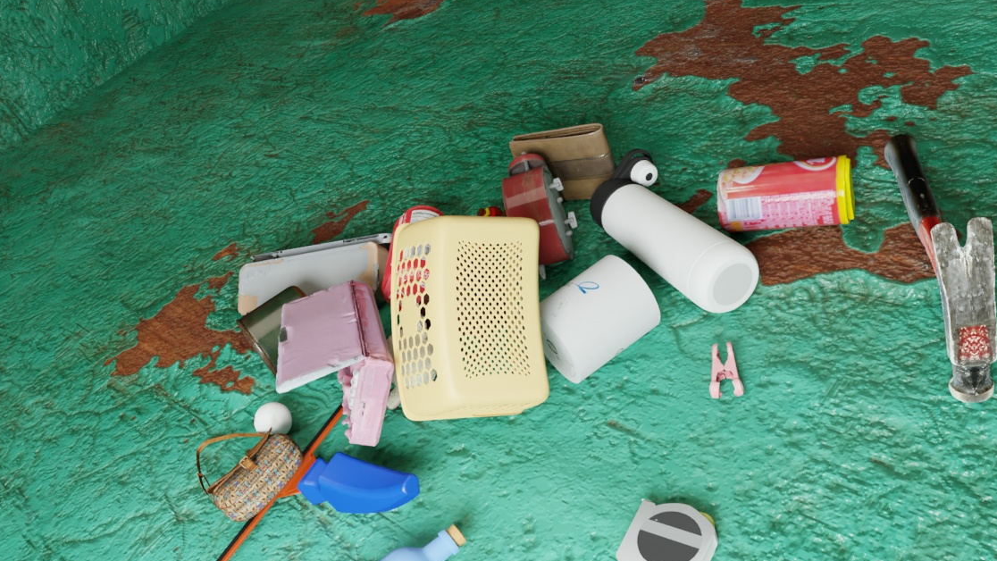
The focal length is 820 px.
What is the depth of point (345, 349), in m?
0.776
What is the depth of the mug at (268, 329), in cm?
98.1
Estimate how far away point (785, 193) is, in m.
0.790
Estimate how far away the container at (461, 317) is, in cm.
76.1
